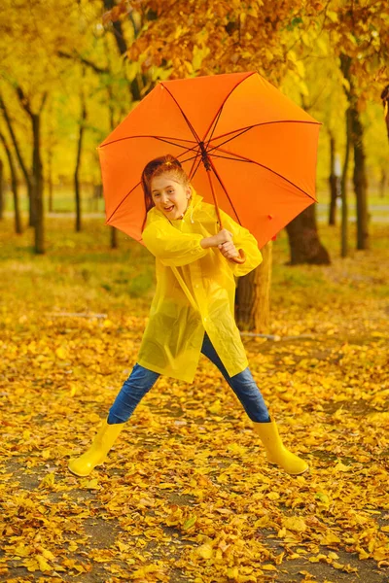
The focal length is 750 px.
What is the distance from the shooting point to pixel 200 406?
695 centimetres

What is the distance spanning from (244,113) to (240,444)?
2583 mm

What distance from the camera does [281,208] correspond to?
4.94 metres

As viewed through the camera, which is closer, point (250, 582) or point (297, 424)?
point (250, 582)

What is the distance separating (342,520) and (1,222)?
32.9m

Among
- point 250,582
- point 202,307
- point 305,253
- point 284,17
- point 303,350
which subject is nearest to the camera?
point 250,582

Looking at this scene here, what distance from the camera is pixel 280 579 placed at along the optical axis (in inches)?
146

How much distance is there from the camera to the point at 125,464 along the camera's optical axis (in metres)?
5.29

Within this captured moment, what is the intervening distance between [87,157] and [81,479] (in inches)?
1253

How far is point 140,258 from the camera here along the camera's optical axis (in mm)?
19969

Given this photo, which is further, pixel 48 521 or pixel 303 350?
pixel 303 350

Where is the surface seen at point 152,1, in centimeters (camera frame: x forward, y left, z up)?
(690, 39, 268)

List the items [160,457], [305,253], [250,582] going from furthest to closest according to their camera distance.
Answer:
[305,253]
[160,457]
[250,582]

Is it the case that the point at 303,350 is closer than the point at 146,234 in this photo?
No

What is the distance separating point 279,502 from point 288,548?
2.11ft

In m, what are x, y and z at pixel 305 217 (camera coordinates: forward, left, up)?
(17.91, -2.66, 1.78)

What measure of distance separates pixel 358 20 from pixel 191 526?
4671 mm

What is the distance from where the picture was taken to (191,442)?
232 inches

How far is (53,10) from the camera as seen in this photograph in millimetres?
15078

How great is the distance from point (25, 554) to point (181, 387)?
12.9 ft

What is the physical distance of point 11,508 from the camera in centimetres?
444

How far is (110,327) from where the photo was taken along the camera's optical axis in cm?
1048

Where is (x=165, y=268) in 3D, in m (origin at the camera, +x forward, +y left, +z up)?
(4.41, 0.17, 0.13)
